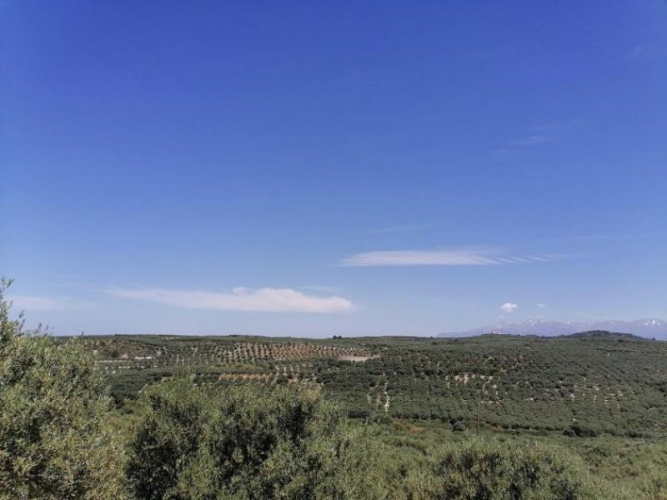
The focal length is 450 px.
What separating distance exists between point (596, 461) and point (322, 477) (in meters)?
30.8

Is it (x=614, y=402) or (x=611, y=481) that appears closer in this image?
(x=611, y=481)

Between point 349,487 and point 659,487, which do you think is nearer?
point 349,487

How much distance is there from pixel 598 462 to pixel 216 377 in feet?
153

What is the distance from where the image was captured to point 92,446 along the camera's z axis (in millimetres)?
11414

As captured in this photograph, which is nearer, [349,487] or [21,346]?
[21,346]

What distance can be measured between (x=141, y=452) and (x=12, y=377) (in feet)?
17.7

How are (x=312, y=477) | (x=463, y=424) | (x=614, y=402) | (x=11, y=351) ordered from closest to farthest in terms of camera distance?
(x=11, y=351) → (x=312, y=477) → (x=463, y=424) → (x=614, y=402)

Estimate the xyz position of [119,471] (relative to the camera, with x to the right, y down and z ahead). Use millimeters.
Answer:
(-5888, 6094, 12273)

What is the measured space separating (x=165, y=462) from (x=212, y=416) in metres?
2.05

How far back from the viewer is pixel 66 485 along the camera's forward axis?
409 inches

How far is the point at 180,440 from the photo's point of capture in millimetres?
15523

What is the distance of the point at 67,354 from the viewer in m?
14.4

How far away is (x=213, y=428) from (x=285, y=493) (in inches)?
150

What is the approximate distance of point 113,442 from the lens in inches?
481

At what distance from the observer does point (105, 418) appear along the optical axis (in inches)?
527

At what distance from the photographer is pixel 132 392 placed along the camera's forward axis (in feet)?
179

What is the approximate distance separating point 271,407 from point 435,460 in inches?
377

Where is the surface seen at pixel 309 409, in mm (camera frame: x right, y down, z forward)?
(-938, 6301, 17594)

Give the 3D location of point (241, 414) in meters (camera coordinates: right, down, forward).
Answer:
(-3.49, 6.23, 16.88)

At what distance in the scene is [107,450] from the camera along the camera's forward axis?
462 inches

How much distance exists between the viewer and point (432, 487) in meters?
19.4

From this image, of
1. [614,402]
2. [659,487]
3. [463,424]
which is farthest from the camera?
[614,402]
